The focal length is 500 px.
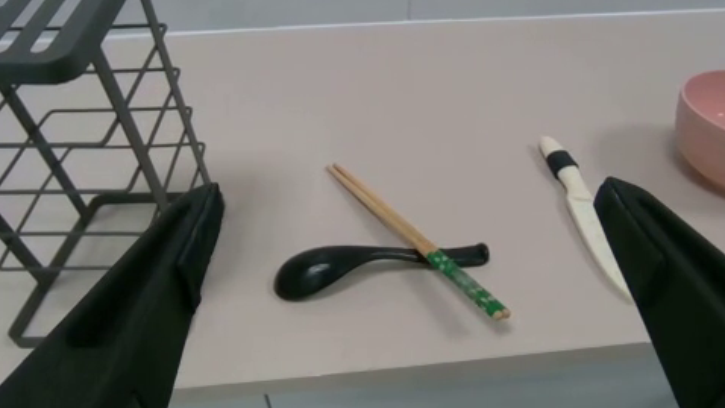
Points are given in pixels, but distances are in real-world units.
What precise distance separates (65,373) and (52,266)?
0.366 metres

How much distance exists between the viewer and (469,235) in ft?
1.342

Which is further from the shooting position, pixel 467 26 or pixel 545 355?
pixel 467 26

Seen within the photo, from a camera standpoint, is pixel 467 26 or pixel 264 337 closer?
pixel 264 337

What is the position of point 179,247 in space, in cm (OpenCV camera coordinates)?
(-3.8, 0.9, 10.5)

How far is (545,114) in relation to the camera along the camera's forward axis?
22.05 inches

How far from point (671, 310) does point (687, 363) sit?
11 mm

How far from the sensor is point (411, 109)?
574mm

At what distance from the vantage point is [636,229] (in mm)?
110

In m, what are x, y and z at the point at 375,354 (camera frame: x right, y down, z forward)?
(0.008, 0.099, 0.324)

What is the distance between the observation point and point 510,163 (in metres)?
0.487

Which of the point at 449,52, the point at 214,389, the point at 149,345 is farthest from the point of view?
the point at 449,52

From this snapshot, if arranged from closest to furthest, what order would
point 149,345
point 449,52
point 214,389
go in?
point 149,345, point 214,389, point 449,52

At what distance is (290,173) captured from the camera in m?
0.481

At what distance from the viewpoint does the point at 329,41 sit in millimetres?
732

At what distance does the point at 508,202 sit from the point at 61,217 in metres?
0.391

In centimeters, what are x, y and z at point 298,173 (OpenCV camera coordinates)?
(-6.2, -2.8, 48.1)

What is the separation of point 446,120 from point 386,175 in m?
0.124

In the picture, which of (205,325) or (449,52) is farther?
(449,52)

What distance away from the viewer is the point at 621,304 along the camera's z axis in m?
0.351

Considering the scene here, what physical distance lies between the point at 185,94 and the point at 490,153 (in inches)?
14.40

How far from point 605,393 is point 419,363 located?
18.4 cm

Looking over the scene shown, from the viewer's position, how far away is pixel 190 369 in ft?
1.048
